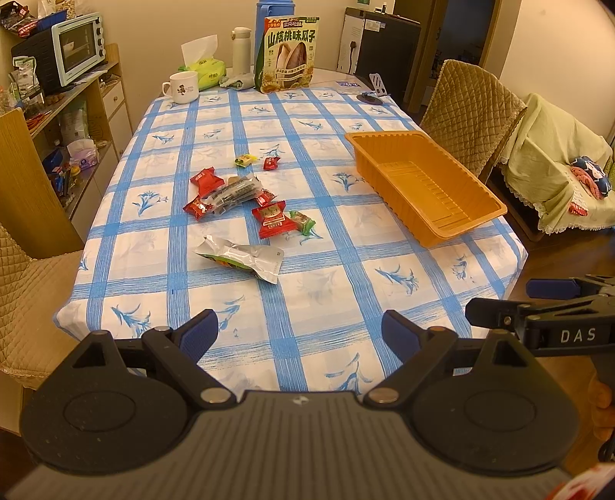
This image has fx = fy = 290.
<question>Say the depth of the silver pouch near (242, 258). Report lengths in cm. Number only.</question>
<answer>35.2</answer>
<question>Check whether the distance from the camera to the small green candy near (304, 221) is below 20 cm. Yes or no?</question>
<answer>no</answer>
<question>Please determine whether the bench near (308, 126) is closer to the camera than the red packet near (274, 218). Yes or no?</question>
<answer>no</answer>
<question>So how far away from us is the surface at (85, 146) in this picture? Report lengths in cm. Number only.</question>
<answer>93.8</answer>
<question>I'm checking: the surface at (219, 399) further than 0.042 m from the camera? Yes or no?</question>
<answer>yes</answer>
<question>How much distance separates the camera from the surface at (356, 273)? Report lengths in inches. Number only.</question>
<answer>14.9</answer>
